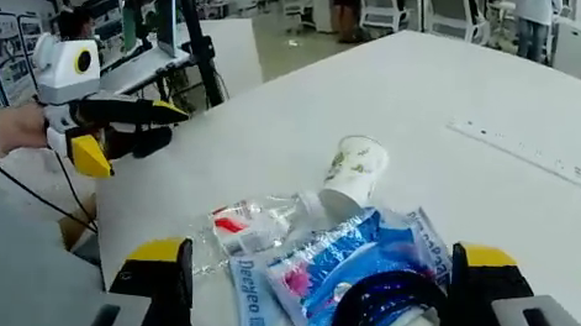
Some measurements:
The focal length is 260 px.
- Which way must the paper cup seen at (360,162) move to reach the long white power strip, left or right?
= right
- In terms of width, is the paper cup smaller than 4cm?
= no
